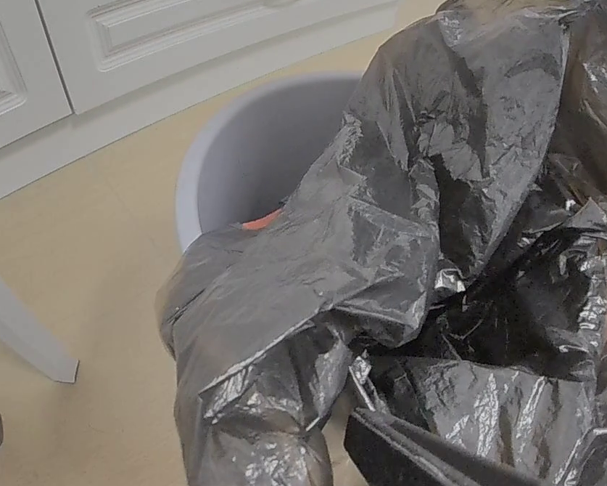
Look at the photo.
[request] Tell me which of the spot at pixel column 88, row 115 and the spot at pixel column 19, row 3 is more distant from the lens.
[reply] The spot at pixel column 88, row 115
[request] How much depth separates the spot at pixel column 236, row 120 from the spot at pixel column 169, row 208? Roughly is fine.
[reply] Approx. 10 inches
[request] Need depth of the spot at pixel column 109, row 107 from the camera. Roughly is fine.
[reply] Approx. 18 inches
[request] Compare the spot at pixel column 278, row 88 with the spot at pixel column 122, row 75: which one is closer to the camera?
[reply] The spot at pixel column 278, row 88
